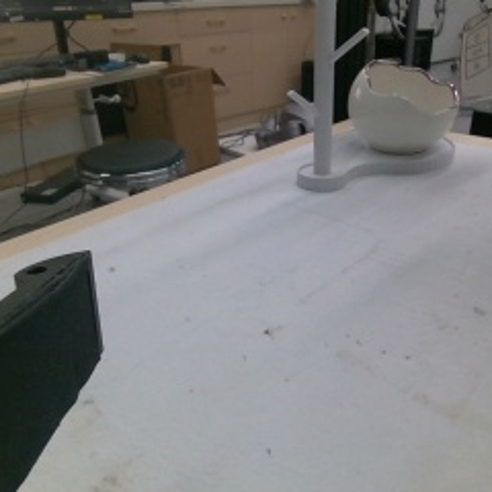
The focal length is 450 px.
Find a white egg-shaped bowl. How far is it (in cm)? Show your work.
Pixel: (402, 105)
Endpoints: (351, 86), (443, 132)
Size in the image = sqrt((443 - 351)**2 + (132 - 86)**2) = 103 px
Actual size ~ 12.4 cm
Depth = focal length * actual size / size in the image = 450 * 12.4 / 103 = 54.2 cm
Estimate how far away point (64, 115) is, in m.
1.950
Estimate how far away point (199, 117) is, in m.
2.325
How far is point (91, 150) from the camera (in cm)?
134.4
